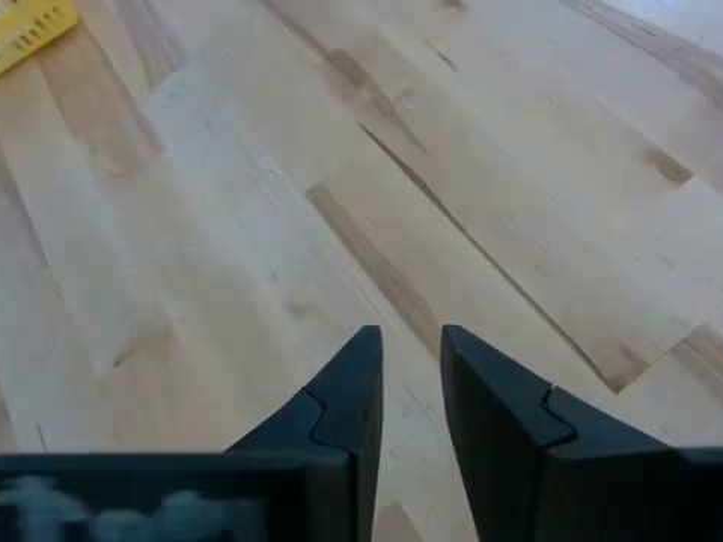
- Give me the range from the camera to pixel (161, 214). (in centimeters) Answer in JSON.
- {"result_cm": 26.0}
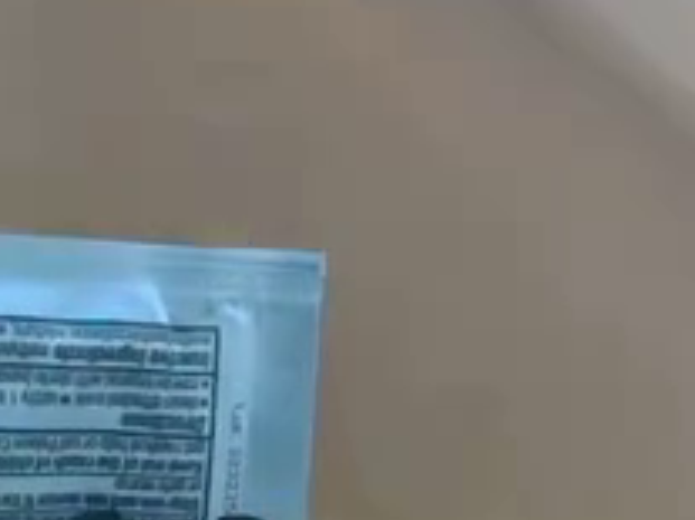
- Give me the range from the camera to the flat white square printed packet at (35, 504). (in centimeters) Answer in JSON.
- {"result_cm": 9.9}
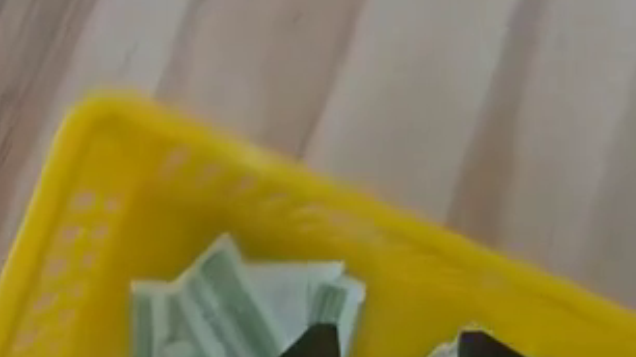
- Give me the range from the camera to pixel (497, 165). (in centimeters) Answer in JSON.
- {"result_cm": 19.7}
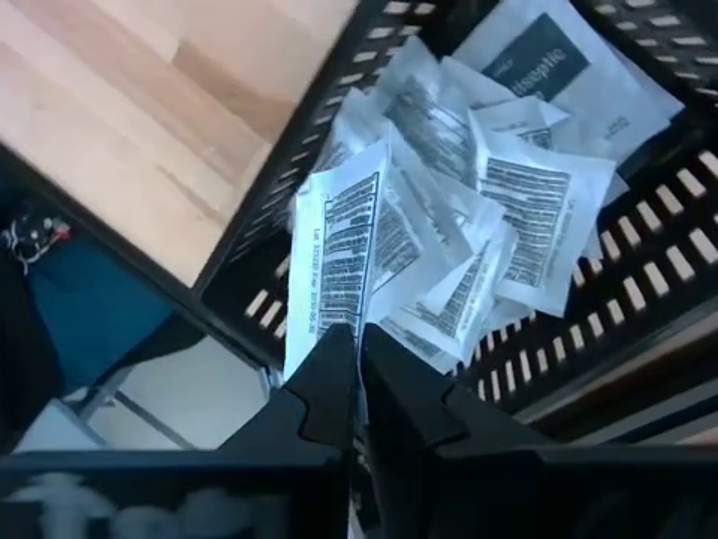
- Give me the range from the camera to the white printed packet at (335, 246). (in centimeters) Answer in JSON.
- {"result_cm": 11.2}
